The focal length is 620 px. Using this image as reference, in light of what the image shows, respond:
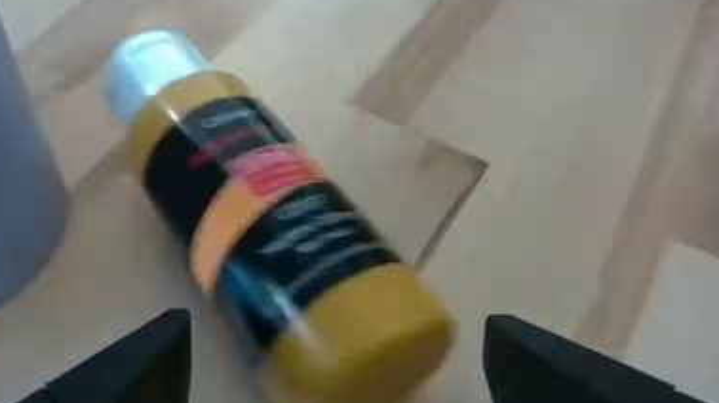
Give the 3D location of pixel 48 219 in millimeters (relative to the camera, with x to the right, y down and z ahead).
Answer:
(-72, 4, 135)

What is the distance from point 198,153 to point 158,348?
0.044 metres

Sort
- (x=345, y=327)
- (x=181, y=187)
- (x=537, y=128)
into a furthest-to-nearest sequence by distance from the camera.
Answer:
(x=537, y=128)
(x=181, y=187)
(x=345, y=327)

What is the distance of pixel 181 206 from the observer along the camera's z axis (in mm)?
117

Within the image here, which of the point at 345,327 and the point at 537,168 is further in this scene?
the point at 537,168

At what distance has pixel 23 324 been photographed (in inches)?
4.94

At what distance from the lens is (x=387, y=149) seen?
16.5 cm

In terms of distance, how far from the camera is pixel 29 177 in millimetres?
125

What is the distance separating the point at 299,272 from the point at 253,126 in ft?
0.114

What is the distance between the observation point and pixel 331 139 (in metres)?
0.166

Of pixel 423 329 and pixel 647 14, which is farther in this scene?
pixel 647 14

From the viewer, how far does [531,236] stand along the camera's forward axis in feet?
0.488

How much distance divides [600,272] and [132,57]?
0.115 meters

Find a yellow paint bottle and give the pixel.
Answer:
(278, 253)

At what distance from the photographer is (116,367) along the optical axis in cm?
7.8

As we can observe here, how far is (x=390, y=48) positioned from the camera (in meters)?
0.192

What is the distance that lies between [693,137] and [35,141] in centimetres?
16.3

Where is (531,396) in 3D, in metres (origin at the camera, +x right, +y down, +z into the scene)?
(0.025, 0.028, 0.092)
